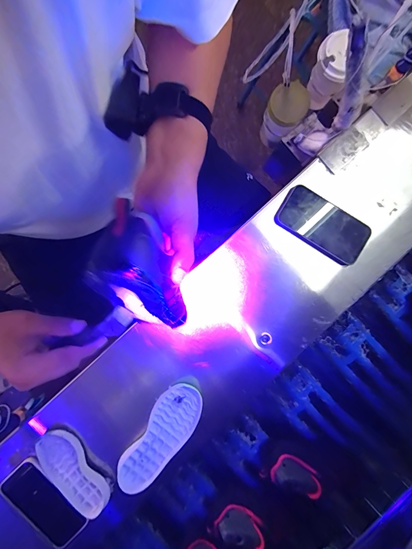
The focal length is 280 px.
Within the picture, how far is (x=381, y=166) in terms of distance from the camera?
0.52m

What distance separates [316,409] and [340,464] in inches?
5.25

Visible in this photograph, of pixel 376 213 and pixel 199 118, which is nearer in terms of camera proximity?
pixel 199 118

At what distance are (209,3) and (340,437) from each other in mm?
703

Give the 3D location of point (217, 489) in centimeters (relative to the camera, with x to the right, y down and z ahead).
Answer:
(2.3, 41.9, 55.1)

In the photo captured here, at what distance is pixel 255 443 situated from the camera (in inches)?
21.63

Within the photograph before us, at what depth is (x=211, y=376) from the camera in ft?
2.34

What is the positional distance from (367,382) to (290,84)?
603 mm

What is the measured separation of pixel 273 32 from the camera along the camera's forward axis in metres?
1.35

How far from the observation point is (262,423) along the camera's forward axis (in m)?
0.56

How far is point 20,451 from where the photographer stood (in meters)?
0.49

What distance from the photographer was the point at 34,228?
42.8 centimetres

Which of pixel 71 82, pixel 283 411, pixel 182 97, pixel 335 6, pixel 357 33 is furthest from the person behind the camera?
pixel 335 6

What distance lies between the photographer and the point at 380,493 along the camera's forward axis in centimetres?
57.4

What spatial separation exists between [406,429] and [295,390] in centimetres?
25.0

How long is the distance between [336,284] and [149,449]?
1.468 ft

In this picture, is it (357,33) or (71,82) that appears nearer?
(71,82)

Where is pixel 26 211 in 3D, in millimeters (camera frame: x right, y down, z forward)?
(-229, -81, 361)

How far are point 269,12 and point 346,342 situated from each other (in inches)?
60.86

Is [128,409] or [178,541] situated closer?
[178,541]

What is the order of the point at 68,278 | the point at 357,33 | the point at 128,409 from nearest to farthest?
1. the point at 357,33
2. the point at 68,278
3. the point at 128,409

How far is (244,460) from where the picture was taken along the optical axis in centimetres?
55.5

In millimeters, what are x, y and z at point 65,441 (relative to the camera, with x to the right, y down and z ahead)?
(-242, 286, 485)
